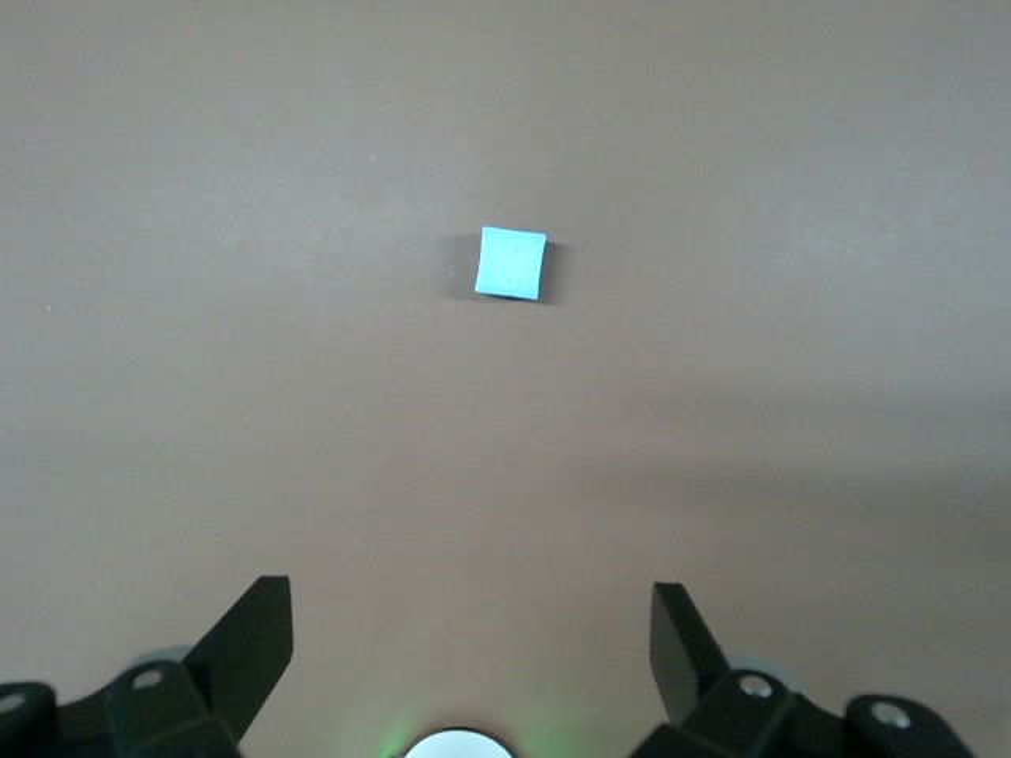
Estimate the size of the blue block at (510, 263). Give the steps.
Actual span ~ 6.0 cm
Edges: (507, 295), (514, 231)
Span in the image = sqrt((514 - 507)**2 + (295 - 231)**2) = 64 px
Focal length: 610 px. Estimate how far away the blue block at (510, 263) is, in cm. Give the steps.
Depth = focal length * actual span / span in the image = 610 * 6.0 / 64 = 57.2 cm
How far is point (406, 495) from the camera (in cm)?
67.1
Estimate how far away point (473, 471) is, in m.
0.67
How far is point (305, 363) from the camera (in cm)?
65.2
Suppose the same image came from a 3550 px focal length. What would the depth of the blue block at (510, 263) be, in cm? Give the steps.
Depth = focal length * actual span / span in the image = 3550 * 6.0 / 64 = 332.8 cm
